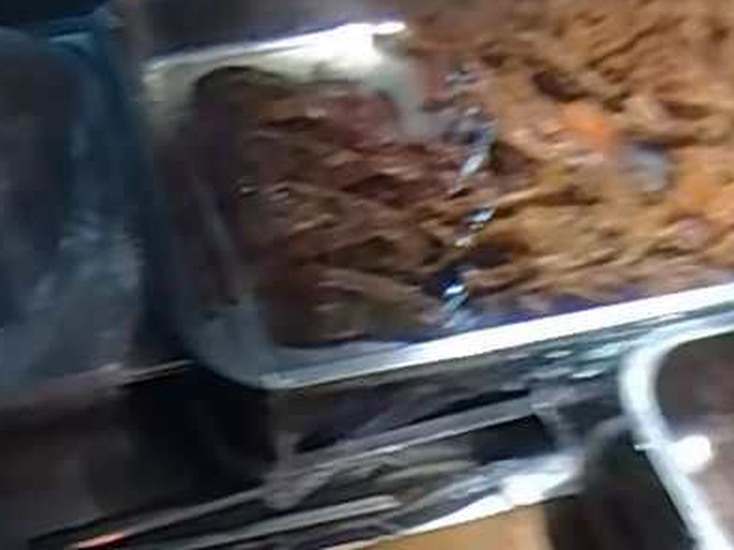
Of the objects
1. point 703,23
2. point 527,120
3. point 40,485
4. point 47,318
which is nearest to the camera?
point 47,318

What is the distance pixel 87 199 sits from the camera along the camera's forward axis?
1.975 feet

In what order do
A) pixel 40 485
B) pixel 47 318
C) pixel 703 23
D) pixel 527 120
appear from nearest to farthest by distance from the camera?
pixel 47 318 → pixel 40 485 → pixel 527 120 → pixel 703 23

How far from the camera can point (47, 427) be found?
640 millimetres

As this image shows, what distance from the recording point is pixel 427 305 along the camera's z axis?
63.0cm

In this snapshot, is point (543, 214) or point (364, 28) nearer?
point (543, 214)

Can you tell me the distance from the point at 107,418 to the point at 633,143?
0.415 metres

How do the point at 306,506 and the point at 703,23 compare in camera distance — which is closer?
the point at 306,506

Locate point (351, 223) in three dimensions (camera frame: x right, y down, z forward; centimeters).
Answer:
(-1.1, -3.3, 66.5)

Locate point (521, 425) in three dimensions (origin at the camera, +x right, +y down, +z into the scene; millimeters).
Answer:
(85, 85, 609)

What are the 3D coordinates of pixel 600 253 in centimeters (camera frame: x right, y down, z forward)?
(13.5, -1.3, 63.5)

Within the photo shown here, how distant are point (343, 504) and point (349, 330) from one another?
10.3cm

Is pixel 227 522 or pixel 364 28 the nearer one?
pixel 227 522

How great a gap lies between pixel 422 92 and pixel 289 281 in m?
0.241

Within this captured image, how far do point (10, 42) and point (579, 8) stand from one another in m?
0.435

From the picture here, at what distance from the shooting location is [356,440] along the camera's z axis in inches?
23.07

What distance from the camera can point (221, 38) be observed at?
2.685 ft

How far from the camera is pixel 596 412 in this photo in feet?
2.006

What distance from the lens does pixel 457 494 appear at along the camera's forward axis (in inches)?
24.34

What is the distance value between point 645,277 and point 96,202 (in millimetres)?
321

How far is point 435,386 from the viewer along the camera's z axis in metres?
0.586

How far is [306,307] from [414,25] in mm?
327

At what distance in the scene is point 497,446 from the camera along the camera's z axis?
2.011 ft
